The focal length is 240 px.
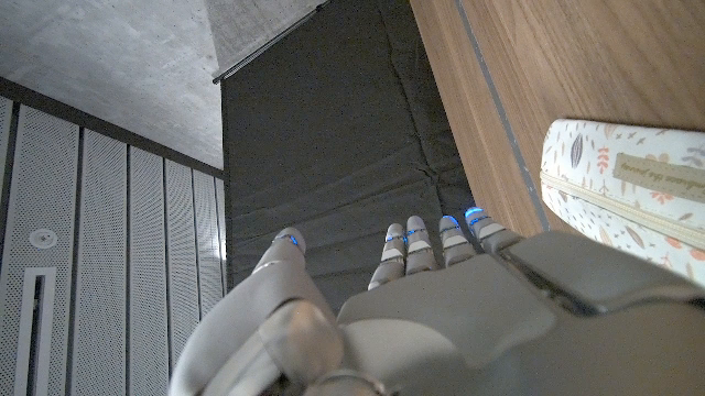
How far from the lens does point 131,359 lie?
1166 millimetres

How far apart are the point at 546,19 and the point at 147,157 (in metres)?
1.863

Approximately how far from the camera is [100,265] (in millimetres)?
1136

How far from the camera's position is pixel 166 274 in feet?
4.641

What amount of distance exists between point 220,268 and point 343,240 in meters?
1.419

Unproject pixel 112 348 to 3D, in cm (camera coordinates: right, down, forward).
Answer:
(-109.4, 57.7, 111.0)

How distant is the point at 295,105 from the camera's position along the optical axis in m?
0.932

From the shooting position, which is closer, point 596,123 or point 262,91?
point 596,123

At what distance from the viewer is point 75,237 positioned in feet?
3.533

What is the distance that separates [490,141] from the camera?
379 millimetres

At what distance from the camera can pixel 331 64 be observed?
0.890 meters

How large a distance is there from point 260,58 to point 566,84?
1.158 metres

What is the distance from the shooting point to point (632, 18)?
135 millimetres

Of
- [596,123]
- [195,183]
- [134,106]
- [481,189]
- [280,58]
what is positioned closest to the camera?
[596,123]

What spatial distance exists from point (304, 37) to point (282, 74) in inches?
6.10

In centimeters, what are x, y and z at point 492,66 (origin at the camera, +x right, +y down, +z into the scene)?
(17.6, -16.8, 30.9)

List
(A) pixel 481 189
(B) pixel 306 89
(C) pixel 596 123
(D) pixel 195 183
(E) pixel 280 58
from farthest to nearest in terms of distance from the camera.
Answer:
(D) pixel 195 183 → (E) pixel 280 58 → (B) pixel 306 89 → (A) pixel 481 189 → (C) pixel 596 123

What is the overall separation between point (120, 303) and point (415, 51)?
5.342ft

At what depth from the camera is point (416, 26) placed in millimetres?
784

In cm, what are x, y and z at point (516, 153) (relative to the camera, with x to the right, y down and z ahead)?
(20.5, -6.6, 30.7)

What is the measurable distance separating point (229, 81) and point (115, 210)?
84.8 cm

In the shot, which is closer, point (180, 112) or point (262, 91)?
point (262, 91)

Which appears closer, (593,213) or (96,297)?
(593,213)
